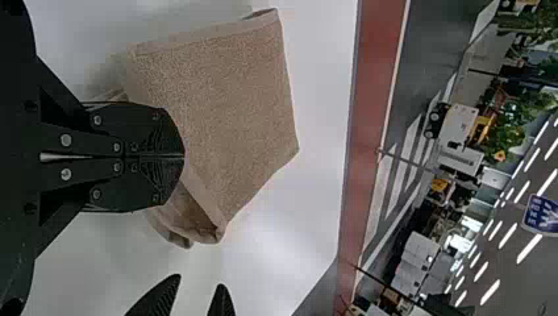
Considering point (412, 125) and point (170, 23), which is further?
point (412, 125)

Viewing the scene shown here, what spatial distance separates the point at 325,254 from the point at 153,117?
0.738 metres

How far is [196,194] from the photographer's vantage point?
25.8 centimetres

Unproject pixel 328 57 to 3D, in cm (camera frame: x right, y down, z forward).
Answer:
(7.6, -15.5, 44.2)

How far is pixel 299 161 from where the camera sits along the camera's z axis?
500 mm

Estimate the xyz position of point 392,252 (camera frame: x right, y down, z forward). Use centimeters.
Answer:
(333.6, 280.0, 833.1)

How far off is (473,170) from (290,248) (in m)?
7.520

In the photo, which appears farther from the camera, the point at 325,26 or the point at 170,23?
the point at 325,26

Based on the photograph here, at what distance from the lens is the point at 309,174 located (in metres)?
0.550

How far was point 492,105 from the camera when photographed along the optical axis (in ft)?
33.883

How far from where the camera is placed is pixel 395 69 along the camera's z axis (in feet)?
9.887

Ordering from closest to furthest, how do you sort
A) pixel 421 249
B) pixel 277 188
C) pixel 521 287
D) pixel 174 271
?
pixel 174 271, pixel 277 188, pixel 521 287, pixel 421 249

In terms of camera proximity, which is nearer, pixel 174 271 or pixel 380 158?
pixel 174 271

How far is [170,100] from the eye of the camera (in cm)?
22.2

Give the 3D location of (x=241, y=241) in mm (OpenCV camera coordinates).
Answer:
(-61, 136, 458)

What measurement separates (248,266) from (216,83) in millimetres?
361

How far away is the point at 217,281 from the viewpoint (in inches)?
17.55

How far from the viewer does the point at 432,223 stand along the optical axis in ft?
29.197

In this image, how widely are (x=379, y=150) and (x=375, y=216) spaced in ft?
6.162

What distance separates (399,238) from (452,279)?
115.41 inches

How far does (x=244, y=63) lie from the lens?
263 mm

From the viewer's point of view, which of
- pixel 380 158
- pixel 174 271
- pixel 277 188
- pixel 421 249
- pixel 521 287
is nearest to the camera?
pixel 174 271

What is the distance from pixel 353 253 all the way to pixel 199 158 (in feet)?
16.287
